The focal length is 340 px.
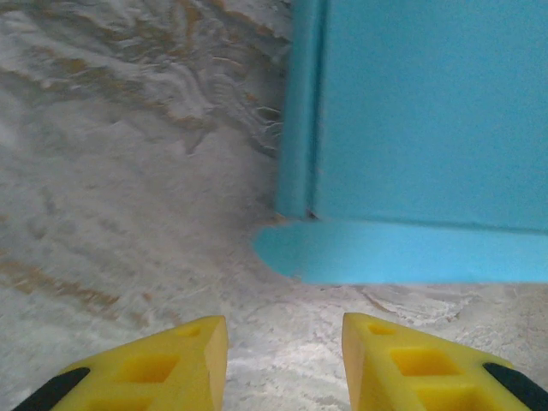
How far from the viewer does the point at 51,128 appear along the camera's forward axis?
123mm

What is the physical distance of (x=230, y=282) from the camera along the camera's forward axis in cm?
15.2

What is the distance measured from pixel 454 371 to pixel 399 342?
0.012 meters

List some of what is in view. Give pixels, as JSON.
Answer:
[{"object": "narrow side wall", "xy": [296, 103]}]

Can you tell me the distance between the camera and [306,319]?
16.8cm

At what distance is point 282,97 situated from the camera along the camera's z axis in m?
0.157

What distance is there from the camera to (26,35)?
11.8cm

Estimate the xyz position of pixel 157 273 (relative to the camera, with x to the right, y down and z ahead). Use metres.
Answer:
(-0.050, 0.028, 0.139)

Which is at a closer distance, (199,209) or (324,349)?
(199,209)

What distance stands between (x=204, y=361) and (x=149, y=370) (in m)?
0.014

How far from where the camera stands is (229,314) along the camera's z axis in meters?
0.152

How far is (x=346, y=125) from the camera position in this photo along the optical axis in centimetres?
13.1

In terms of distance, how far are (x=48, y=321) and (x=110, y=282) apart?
25 mm

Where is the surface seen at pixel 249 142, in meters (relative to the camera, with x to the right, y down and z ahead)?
(-0.013, -0.029, 0.152)

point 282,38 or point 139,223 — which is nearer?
point 139,223

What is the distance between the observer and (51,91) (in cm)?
12.2

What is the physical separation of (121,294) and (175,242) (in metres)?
0.029
